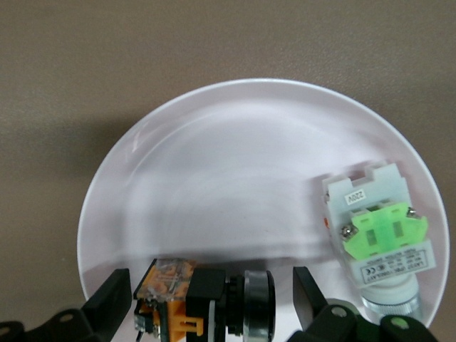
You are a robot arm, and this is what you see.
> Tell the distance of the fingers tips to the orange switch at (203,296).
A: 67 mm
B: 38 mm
B
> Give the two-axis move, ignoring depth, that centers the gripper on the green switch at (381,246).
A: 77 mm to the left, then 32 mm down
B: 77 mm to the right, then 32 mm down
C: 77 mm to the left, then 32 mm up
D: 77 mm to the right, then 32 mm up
D
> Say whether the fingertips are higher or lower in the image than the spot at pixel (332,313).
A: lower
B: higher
B
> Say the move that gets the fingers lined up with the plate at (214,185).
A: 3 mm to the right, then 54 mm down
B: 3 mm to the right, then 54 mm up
B
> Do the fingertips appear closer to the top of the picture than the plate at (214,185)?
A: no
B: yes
A
